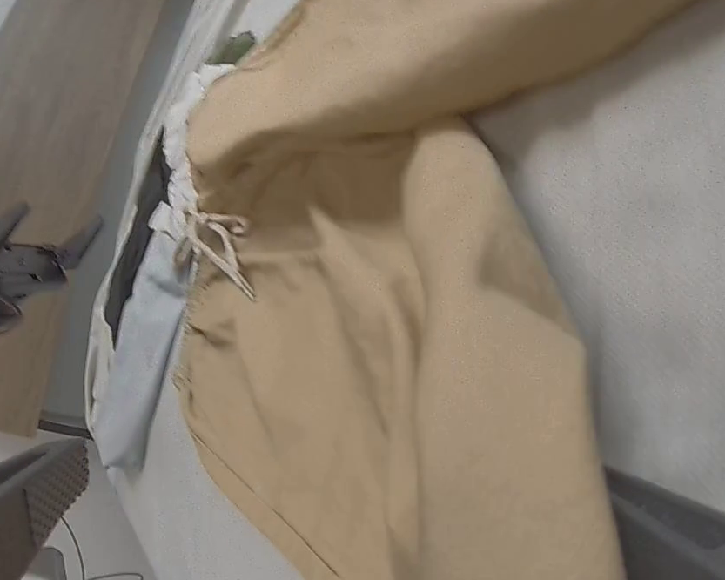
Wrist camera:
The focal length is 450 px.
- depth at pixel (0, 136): 81 cm.
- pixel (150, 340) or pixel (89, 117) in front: Pixel (150, 340).
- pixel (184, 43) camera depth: 93 cm.
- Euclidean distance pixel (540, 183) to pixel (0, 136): 116 cm.
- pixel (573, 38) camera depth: 13 cm.
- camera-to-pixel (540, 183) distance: 16 cm.
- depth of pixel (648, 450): 11 cm.
